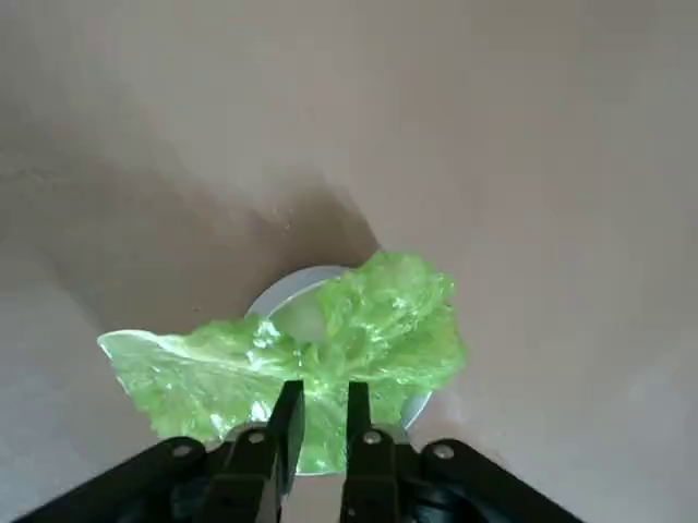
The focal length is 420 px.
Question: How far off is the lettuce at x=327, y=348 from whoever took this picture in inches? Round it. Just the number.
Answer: 7

